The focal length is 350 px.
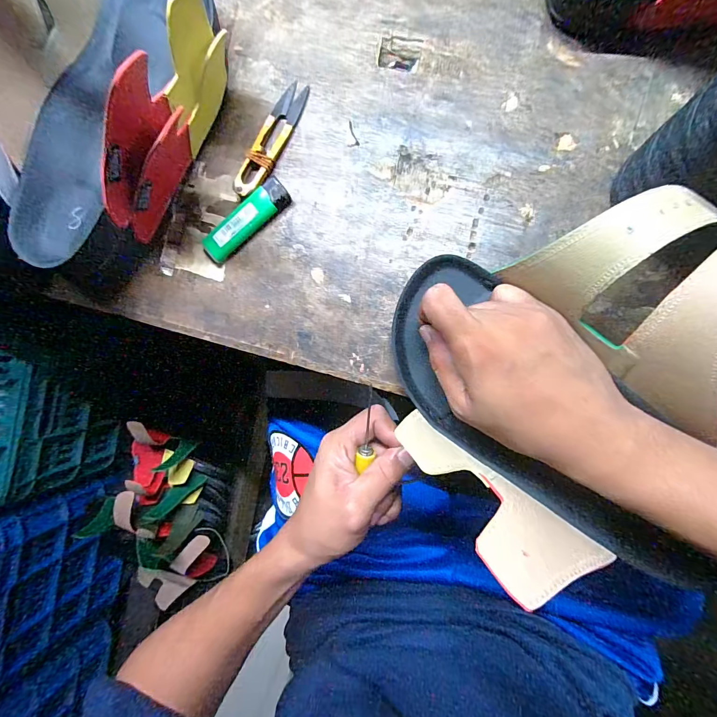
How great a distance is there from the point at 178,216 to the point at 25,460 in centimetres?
58.3

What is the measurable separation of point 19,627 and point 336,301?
88.0 centimetres

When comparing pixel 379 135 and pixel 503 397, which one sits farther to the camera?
pixel 379 135

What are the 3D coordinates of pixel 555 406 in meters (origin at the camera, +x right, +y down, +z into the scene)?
(0.112, 0.027, 0.198)

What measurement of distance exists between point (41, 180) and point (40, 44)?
0.089 meters

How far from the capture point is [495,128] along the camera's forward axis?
263 millimetres

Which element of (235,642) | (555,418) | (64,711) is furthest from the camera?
(64,711)

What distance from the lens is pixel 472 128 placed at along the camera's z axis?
0.266 m

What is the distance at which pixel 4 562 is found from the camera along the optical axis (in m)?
0.596

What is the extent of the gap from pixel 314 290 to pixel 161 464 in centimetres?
61.4

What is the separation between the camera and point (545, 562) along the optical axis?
0.198 meters

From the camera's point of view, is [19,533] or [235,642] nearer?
[235,642]

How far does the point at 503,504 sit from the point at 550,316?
0.119 metres

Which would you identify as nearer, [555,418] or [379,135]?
[555,418]

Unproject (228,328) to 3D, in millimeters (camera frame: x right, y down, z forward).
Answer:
(-109, -25, 293)

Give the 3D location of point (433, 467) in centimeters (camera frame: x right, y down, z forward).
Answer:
(4.5, 6.6, 21.1)

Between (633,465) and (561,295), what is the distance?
0.101m

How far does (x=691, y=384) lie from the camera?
0.616 feet

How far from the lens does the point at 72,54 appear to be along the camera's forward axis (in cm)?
25.9

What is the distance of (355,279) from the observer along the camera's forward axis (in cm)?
27.9

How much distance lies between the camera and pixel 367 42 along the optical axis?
0.278 metres

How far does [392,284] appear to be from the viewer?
27.5 cm

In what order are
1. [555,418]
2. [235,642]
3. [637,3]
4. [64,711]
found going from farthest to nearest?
[64,711], [235,642], [637,3], [555,418]
